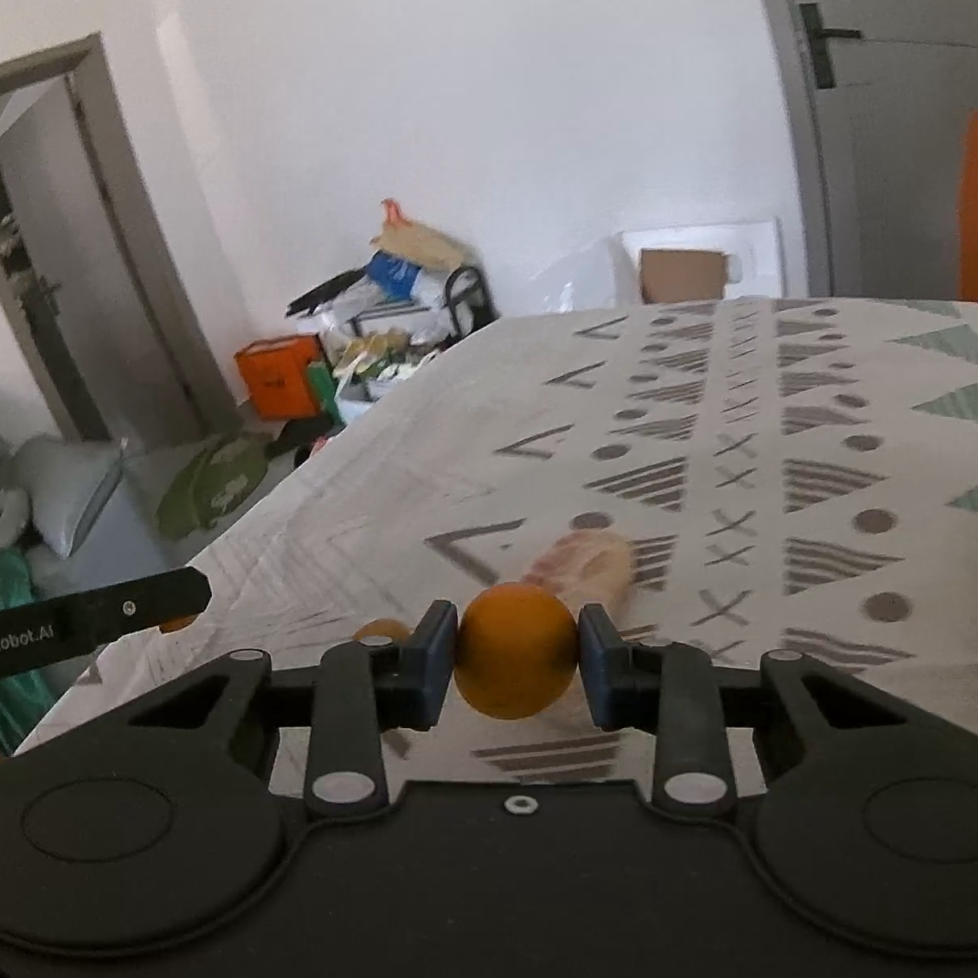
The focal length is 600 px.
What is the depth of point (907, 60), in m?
0.98
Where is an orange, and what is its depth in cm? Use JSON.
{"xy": [519, 642], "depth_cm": 12.2}
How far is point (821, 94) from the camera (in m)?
1.15
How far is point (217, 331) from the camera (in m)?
2.40
